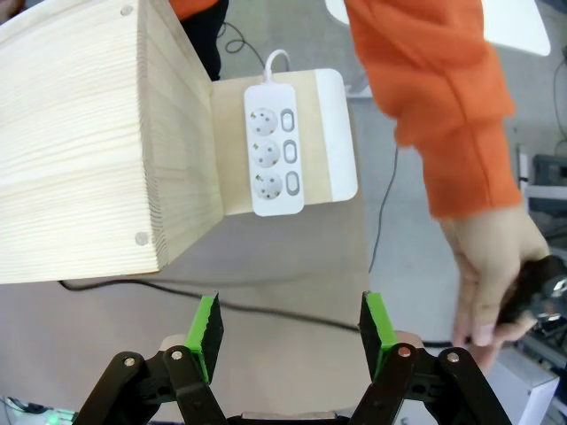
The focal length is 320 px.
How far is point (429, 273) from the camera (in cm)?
150.2
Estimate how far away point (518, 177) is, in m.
1.491
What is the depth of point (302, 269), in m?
0.523
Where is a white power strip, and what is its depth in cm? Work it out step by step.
Location: (270, 106)
Opposite edges: (248, 145), (299, 141)
Size in the image = sqrt((299 - 248)^2 + (145 - 141)^2) = 51 px
Physical size ≈ 6.7 cm
Depth = focal length * physical size / size in the image = 320 * 6.7 / 51 = 42.0 cm
